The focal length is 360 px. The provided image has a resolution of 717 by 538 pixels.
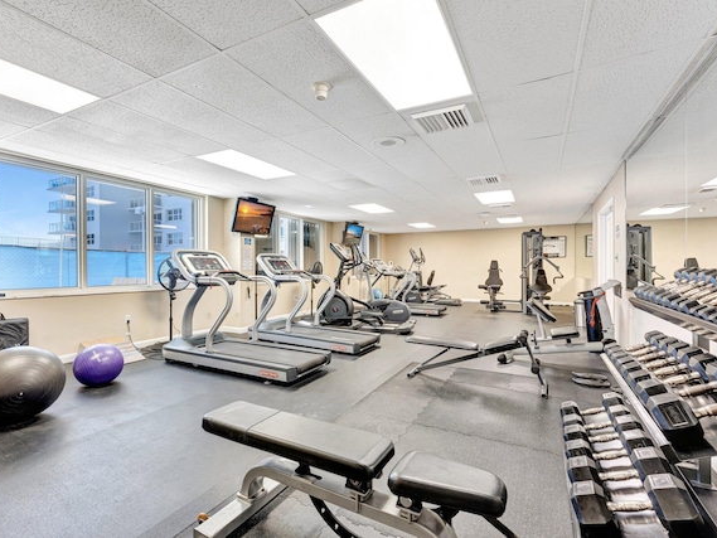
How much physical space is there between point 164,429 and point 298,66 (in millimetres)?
2742

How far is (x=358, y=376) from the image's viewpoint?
4.00 m

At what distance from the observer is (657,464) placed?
1.16 meters

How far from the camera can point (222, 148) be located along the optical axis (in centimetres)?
375

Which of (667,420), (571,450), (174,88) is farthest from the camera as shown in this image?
(174,88)

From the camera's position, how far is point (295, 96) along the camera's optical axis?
2626 mm

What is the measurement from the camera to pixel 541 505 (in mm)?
1838

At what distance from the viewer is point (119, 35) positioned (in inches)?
75.1

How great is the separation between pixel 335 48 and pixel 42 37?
163cm

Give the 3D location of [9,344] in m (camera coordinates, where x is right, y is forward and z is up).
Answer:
(-3.57, 3.50, -0.77)

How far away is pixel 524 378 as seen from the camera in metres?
3.97

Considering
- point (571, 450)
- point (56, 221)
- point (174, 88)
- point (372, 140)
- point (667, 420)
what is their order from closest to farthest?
point (667, 420)
point (571, 450)
point (174, 88)
point (372, 140)
point (56, 221)

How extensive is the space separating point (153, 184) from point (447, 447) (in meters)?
5.44

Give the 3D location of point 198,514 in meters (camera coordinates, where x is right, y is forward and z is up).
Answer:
(-0.79, 1.73, -1.21)

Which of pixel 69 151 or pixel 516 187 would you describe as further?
pixel 516 187

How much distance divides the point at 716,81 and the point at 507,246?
978cm

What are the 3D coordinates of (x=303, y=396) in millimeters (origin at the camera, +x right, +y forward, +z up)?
(-530, 3343, -1202)

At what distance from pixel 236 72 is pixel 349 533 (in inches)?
105

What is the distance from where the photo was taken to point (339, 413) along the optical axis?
2949mm

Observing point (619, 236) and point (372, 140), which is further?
point (619, 236)

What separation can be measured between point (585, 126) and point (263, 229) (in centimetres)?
520

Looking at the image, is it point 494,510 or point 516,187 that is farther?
point 516,187

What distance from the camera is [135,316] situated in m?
5.07
